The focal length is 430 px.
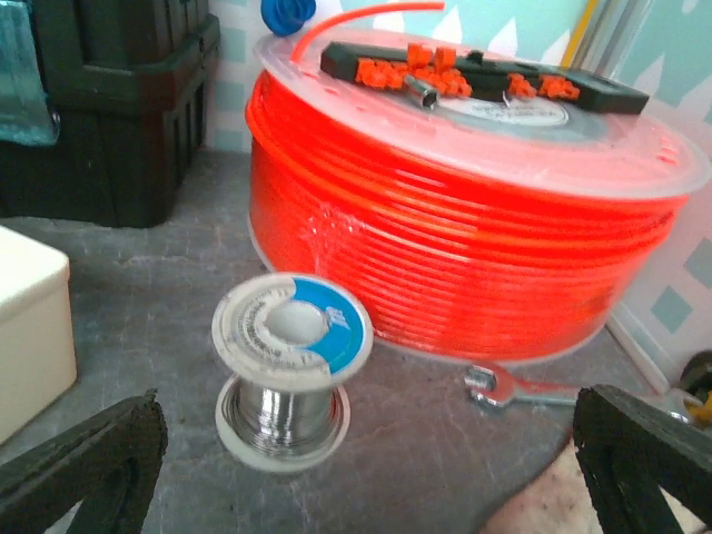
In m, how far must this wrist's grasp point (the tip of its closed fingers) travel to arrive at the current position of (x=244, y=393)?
0.12

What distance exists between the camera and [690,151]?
0.28m

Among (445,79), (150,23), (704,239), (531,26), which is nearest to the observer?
(150,23)

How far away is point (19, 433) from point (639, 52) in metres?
0.55

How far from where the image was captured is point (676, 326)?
37.1cm

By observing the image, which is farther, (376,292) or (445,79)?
(445,79)

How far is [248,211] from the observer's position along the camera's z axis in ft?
1.18

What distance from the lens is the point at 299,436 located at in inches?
7.87

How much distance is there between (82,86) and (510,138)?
0.23 metres

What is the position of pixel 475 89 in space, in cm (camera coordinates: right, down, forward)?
(8.9, -12.5, 29.8)

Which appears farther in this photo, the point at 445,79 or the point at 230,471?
the point at 445,79

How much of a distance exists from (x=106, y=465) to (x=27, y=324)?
115mm

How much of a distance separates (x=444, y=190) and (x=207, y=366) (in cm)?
14.9

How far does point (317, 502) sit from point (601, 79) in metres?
0.38

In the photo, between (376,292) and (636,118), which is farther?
(636,118)

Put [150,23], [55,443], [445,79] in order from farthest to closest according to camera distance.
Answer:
[445,79] → [150,23] → [55,443]

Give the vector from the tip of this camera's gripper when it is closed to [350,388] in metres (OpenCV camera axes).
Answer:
(0.002, 0.029, 0.143)

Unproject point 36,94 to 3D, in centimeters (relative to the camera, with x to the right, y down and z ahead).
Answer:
(-16.3, -9.6, 23.4)

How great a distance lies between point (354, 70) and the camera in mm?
256

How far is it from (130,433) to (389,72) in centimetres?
23.2

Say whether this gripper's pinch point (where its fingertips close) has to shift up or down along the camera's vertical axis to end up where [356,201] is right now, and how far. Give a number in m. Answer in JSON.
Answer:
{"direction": "up", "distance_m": 0.068}

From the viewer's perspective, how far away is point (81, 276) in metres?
0.27

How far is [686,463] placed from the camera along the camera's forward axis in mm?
63

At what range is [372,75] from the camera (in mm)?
249

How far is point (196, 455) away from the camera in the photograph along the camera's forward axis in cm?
19.5

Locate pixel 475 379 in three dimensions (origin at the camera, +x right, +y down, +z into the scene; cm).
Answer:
(7.6, 6.2, 25.7)

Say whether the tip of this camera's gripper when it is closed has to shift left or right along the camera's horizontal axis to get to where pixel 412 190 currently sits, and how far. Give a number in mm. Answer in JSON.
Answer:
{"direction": "right", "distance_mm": 31}
